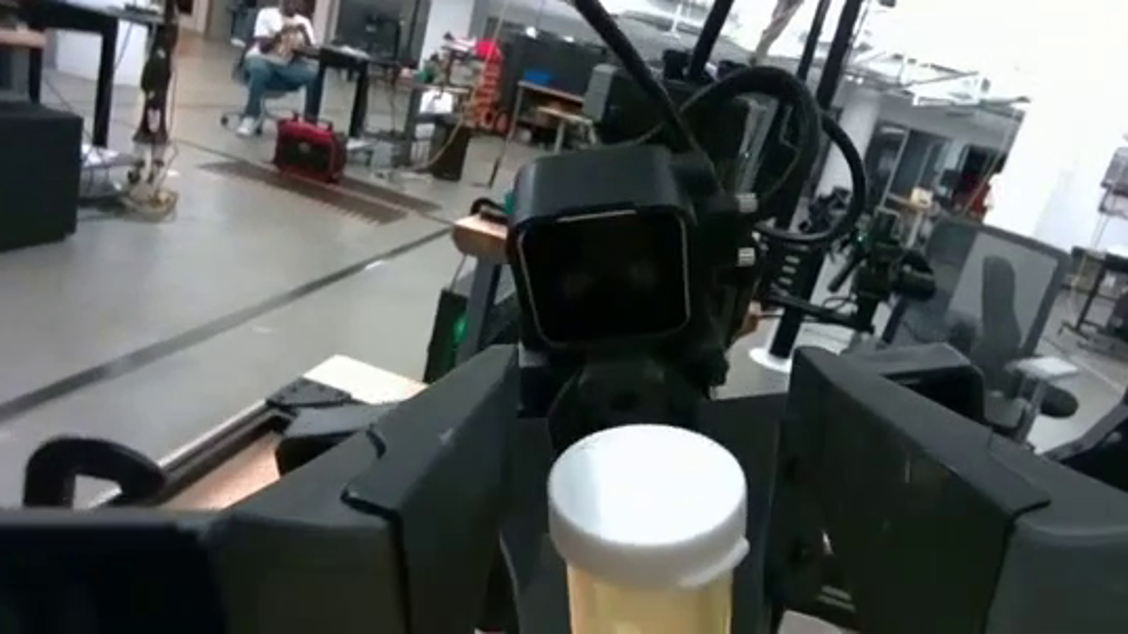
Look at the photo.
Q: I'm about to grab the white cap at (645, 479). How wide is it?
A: 0.025 m
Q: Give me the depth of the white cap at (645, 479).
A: 0.091 m
